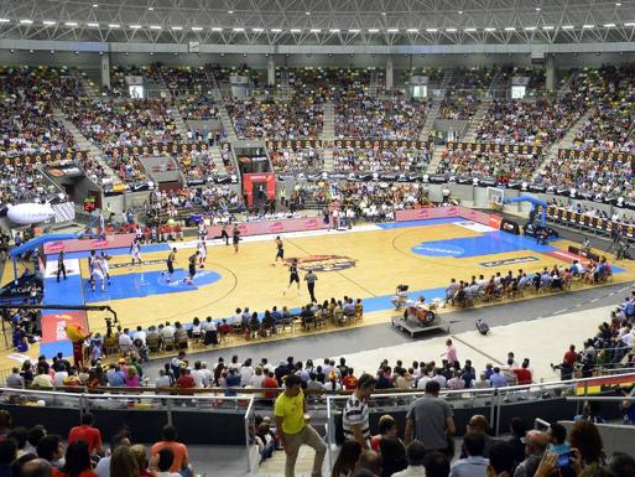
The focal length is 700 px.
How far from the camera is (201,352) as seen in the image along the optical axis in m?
24.1

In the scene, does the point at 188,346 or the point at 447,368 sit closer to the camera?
the point at 447,368

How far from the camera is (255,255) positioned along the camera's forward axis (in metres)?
37.9

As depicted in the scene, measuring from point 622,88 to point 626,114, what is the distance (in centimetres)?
528

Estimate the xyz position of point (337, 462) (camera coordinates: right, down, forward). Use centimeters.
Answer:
(20, 224, 694)

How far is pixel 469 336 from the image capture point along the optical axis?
2501cm

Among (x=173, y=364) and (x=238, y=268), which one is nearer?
(x=173, y=364)

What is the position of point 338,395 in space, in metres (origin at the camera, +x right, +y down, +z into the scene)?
(0.38, 2.81, 12.44)

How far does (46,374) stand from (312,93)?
52.8 m

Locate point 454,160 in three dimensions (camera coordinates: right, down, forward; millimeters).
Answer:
(11006, -6245, 55484)

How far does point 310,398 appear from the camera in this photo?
14.1m

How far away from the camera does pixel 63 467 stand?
23.5 feet

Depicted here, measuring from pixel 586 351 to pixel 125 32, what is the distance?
167ft

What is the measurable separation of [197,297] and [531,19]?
42.2 meters

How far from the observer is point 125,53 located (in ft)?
211

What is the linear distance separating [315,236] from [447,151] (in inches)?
758

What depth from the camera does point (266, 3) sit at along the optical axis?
197 ft

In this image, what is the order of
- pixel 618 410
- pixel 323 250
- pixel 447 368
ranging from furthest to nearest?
pixel 323 250
pixel 447 368
pixel 618 410

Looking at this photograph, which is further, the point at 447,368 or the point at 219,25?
the point at 219,25

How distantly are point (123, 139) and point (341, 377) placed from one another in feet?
137

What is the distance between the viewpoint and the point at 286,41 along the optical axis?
6591cm

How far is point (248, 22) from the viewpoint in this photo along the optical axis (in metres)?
62.0

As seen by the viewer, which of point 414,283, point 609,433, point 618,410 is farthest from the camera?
point 414,283
